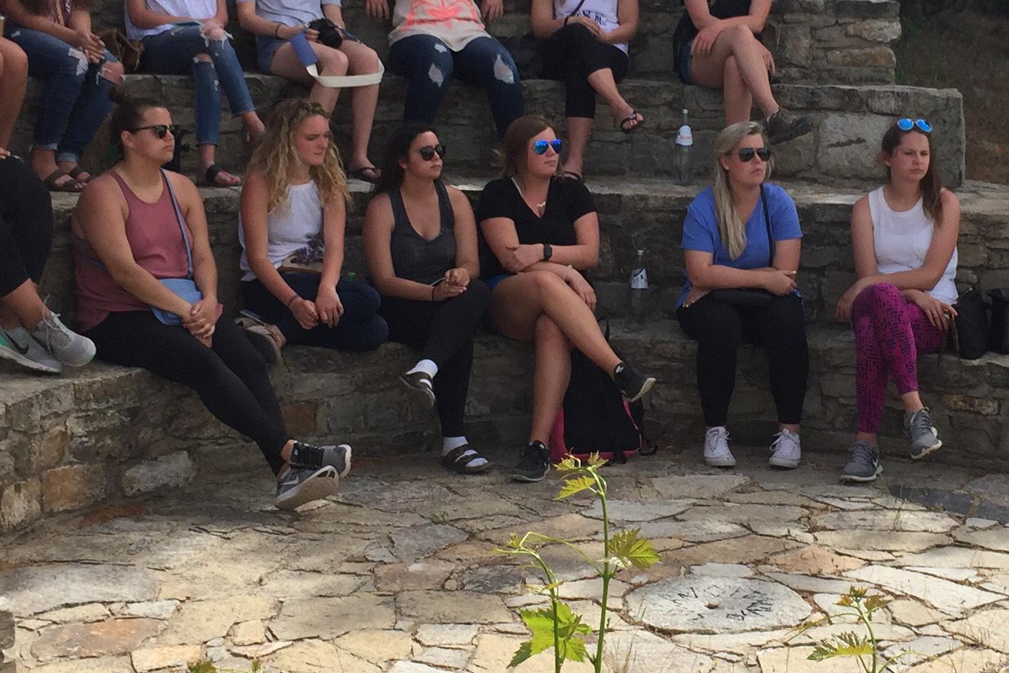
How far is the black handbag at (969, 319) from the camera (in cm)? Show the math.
Edge pixels: (972, 288), (973, 359)
True size ≈ 25.8 cm
Apparent size = √((973 − 972)² + (359 − 288)²) = 71 px
Focal length ≈ 1730 px
Depth = focal length × true size / apparent size = 1730 × 25.8 / 71 = 628.6 cm
